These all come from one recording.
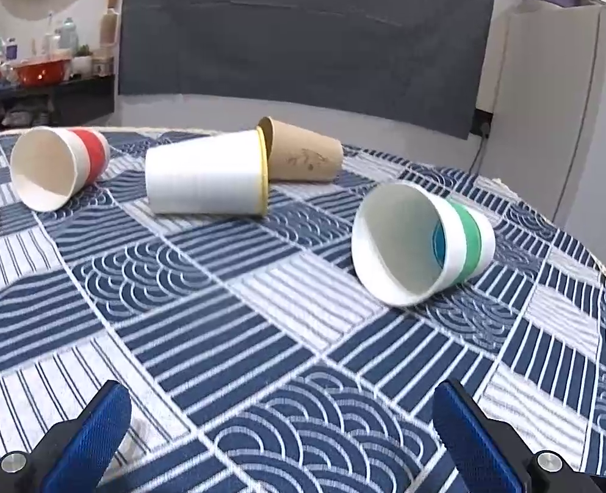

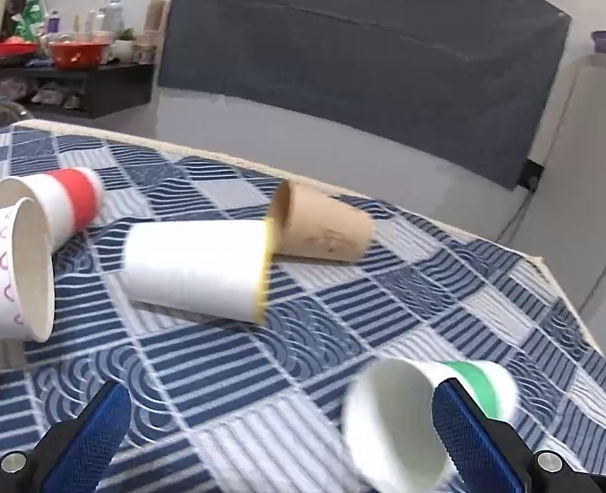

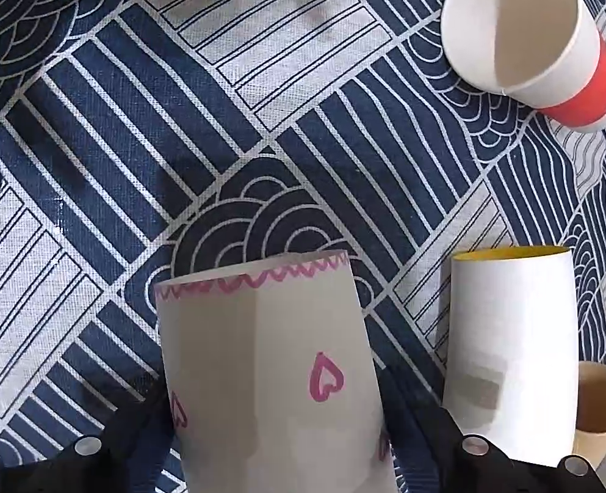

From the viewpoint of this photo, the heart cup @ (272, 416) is 3.0 inches away.
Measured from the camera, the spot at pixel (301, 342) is 3.2 inches away.
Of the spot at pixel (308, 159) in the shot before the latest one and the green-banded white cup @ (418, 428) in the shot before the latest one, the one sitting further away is the spot at pixel (308, 159) in the shot before the latest one.
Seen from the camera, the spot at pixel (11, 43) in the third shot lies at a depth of 3.6 inches.
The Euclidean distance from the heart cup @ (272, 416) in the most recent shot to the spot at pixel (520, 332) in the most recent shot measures 3.8 inches.
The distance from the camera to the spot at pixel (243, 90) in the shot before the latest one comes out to 40.9 inches.
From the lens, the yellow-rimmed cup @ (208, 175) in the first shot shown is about 10.5 inches away.
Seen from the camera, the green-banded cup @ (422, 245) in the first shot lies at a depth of 11.0 inches.
